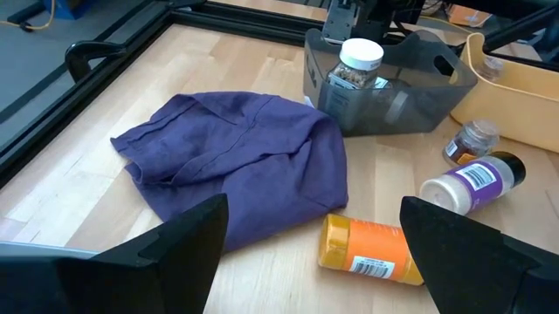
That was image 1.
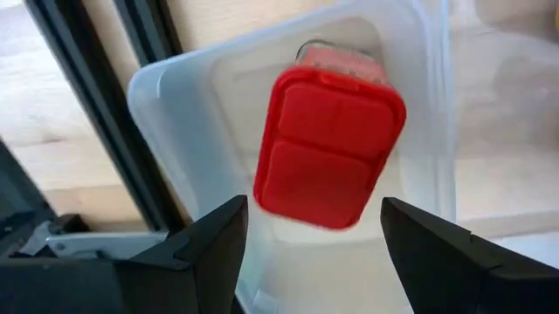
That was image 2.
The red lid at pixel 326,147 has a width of 0.05 metres.
